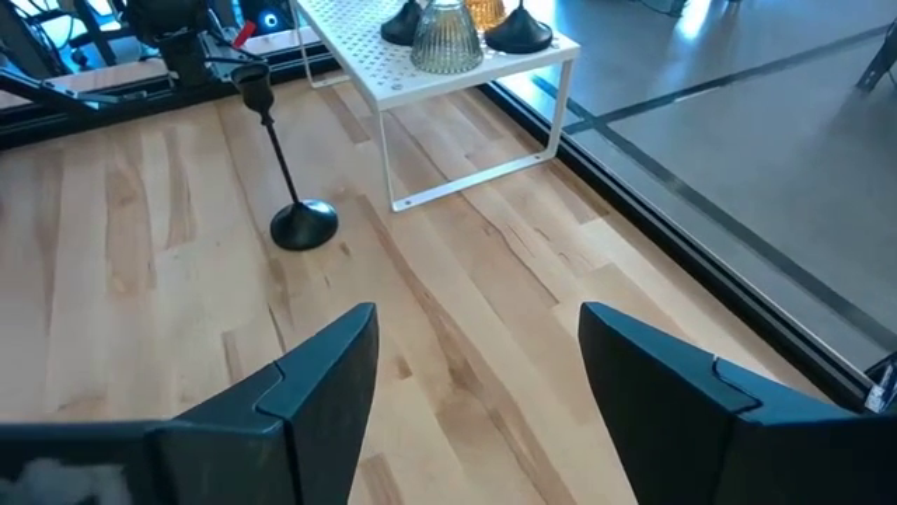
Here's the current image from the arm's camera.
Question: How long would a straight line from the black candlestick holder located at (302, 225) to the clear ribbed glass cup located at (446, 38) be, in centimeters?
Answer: About 22.5 centimetres.

